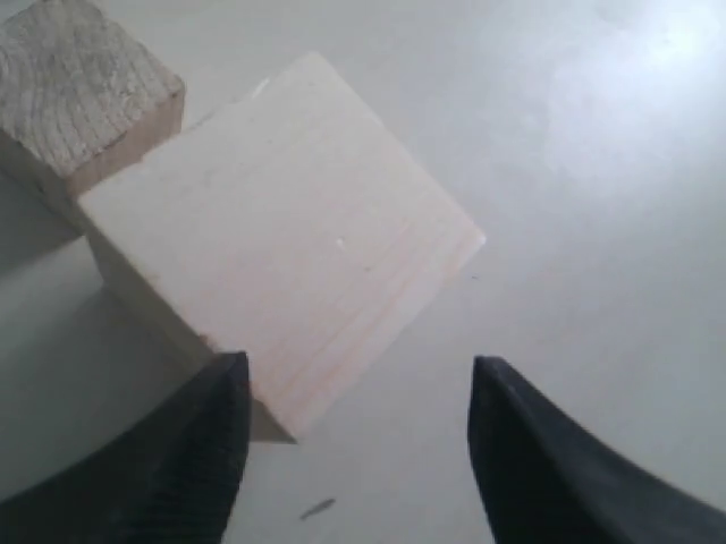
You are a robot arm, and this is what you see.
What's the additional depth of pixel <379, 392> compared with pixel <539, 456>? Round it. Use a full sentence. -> The front-to-back separation from pixel <539, 456> back to pixel <379, 392> is 14cm.
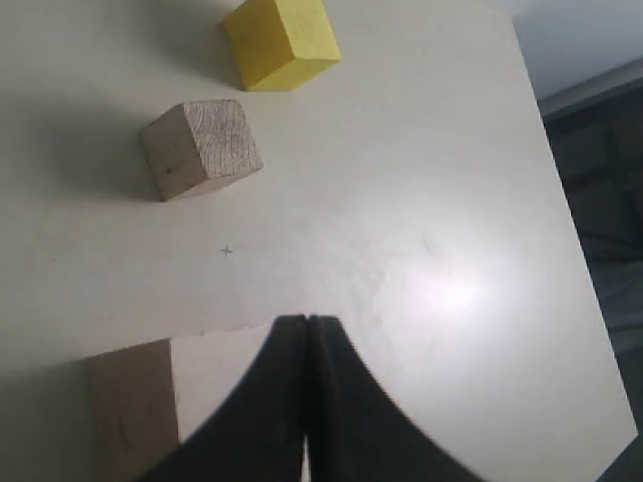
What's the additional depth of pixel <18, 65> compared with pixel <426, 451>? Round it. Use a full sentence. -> The front-to-back separation from pixel <426, 451> back to pixel <18, 65> is 24cm.
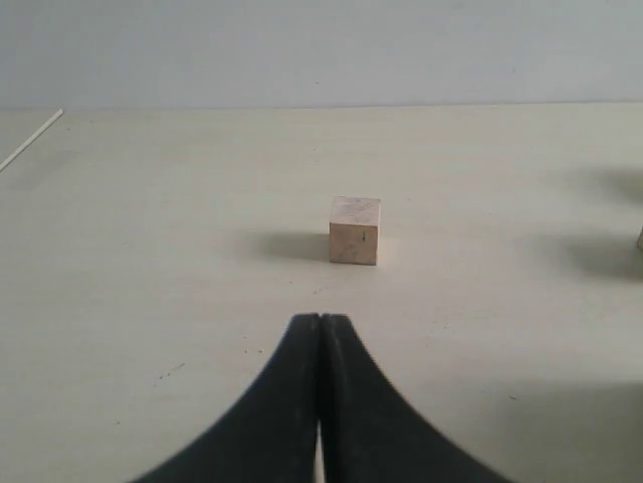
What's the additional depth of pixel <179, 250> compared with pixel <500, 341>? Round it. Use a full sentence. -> The front-to-back separation from pixel <500, 341> back to pixel <179, 250> is 9cm.
